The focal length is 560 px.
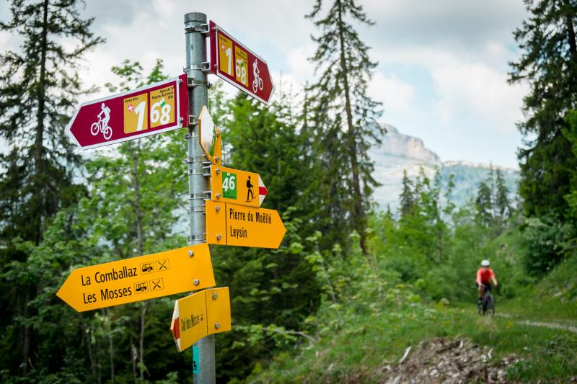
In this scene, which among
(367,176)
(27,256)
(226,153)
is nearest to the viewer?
(27,256)

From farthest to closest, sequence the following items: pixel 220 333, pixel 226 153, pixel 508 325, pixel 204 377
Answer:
pixel 226 153 > pixel 220 333 > pixel 508 325 > pixel 204 377

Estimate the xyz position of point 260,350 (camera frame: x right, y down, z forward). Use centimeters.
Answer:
(-83, 473, 1677)

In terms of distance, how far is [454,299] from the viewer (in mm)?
24391

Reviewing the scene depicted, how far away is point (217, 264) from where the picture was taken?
16.1 m

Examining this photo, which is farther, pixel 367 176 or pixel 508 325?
pixel 367 176

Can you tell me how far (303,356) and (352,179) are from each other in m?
14.2

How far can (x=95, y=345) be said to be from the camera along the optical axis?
58.6ft

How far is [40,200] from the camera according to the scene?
20.1 m

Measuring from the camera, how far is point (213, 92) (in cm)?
2248

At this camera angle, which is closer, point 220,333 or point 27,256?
point 220,333

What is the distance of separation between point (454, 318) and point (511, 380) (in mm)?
4474

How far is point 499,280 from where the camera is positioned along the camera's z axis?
26.4 m

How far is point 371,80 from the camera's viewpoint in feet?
88.8

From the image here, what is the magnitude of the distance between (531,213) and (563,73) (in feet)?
21.2

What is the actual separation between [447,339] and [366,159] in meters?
17.3

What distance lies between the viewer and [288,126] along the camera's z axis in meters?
18.0

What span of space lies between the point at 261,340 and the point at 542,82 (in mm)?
17616

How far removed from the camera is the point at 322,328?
1539 cm

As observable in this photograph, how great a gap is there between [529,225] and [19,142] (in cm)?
2137

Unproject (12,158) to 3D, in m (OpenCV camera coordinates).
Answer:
(-9.91, -1.22, 20.19)

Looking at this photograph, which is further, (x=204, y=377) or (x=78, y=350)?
(x=78, y=350)

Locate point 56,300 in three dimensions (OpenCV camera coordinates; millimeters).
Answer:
(-7396, 3451, 17922)
